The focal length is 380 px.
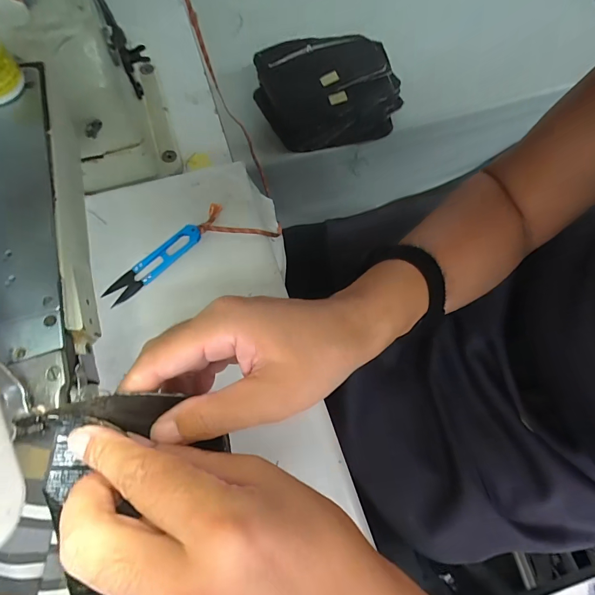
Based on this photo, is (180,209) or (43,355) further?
(180,209)

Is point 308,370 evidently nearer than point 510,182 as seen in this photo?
Yes

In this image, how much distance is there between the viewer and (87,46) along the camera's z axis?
0.260m

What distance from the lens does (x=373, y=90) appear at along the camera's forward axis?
0.622 meters

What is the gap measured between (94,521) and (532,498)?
41.0 centimetres

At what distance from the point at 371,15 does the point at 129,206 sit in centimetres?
86.6

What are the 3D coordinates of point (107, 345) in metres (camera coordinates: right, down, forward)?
(-0.165, 0.041, 0.325)

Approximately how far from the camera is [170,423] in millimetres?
192

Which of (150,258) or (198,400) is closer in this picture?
(198,400)

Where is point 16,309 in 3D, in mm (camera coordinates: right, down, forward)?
(-148, 6, 198)

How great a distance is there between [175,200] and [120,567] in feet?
1.040

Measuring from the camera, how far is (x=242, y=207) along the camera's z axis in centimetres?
38.5

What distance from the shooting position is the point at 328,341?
0.202 m

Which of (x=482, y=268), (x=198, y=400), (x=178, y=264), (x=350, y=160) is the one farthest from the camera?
(x=350, y=160)

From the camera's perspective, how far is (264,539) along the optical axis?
0.428 ft

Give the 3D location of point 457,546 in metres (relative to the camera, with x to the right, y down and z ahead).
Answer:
(0.162, 0.252, 0.380)

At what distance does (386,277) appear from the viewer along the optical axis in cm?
26.3

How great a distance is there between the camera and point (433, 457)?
39.4 centimetres

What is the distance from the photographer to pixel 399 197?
933 millimetres

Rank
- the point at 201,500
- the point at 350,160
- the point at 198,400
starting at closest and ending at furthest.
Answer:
the point at 201,500, the point at 198,400, the point at 350,160

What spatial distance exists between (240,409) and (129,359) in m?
0.181

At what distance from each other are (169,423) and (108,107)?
25.1 centimetres

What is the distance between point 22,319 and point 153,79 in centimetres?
34.5
